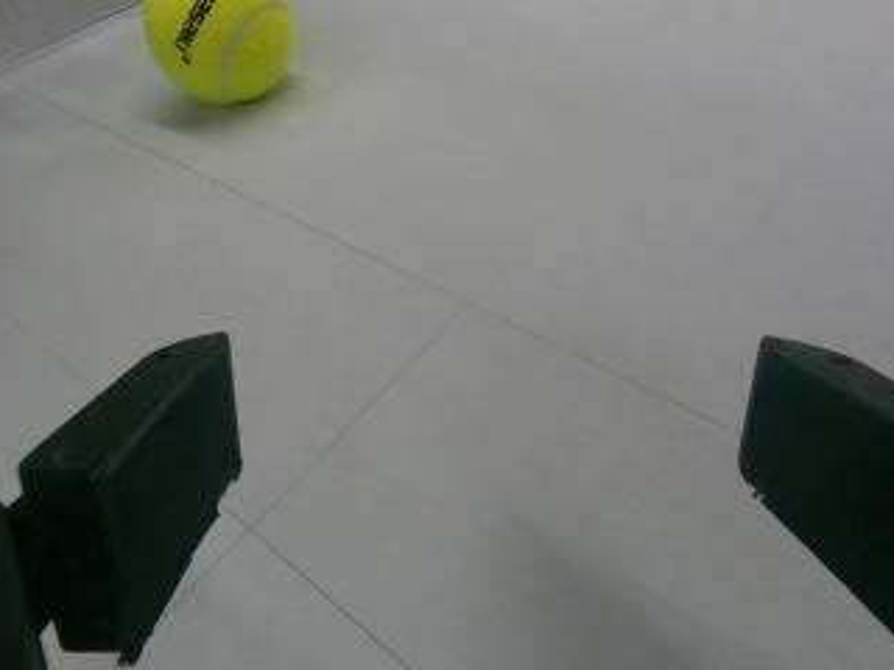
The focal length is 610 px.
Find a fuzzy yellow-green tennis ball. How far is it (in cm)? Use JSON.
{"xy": [222, 40], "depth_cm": 26.2}
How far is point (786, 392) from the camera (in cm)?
8.5
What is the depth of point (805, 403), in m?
0.082
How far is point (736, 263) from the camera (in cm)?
20.0
